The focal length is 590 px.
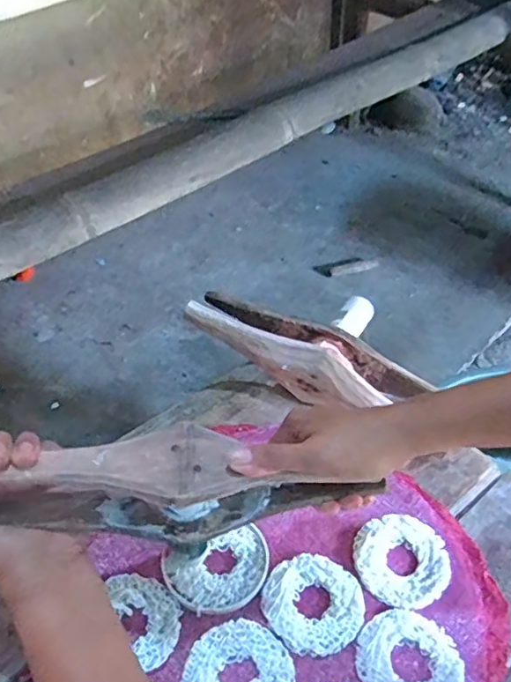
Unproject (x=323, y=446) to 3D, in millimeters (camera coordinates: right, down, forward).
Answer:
(44, 69, 374)

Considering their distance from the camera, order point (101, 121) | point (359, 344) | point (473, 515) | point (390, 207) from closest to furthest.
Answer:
1. point (473, 515)
2. point (359, 344)
3. point (101, 121)
4. point (390, 207)

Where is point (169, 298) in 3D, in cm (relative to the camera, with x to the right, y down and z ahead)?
(-17.5, -8.3, 124.5)

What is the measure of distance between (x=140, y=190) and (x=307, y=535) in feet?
1.814

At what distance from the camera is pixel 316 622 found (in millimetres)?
443

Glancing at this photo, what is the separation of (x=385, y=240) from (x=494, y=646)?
1079 mm

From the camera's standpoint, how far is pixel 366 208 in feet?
4.900

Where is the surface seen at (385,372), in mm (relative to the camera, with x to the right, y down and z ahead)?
(132, 33, 594)

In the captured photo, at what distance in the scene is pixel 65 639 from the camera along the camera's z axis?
1.134ft

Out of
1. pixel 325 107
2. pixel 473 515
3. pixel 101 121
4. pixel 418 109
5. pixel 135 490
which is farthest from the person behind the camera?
pixel 418 109

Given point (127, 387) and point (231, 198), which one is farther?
point (231, 198)

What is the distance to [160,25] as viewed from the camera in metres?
1.297

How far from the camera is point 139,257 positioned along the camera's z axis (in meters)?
1.359

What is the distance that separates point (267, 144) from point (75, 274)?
56.6cm

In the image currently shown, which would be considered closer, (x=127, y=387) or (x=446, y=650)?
(x=446, y=650)

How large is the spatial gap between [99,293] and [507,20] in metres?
1.028

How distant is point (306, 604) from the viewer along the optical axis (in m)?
0.453

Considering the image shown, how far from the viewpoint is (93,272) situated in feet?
4.354

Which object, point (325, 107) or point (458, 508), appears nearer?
point (458, 508)

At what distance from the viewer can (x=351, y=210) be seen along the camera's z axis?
147.7 centimetres

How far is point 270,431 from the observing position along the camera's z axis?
0.580 m

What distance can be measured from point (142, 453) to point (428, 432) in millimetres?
190

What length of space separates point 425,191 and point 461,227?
0.478 ft
